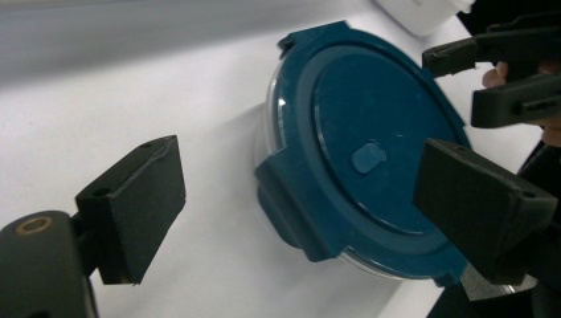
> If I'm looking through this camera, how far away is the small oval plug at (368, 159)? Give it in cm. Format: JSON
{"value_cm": 13.9}
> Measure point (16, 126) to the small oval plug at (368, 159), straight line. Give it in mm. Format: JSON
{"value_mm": 172}
